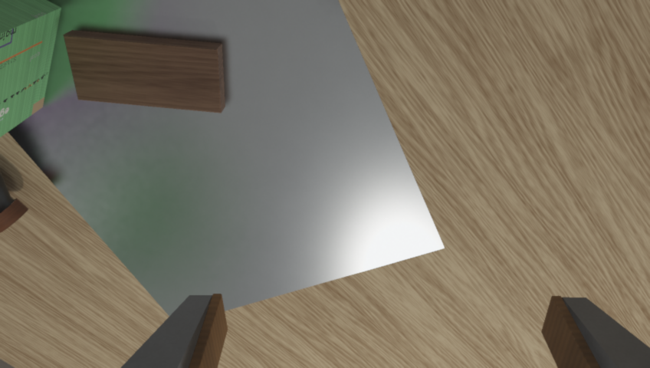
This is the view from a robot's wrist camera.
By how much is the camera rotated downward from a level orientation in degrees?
Roughly 57 deg
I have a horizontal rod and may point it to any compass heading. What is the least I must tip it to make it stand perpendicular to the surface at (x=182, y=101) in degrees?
Roughly 90 deg
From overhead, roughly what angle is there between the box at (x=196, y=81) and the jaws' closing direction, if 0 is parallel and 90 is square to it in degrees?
Roughly 5 deg
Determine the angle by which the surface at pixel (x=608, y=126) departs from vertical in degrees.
Roughly 90 deg
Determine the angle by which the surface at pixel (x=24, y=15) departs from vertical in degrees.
Roughly 0 deg
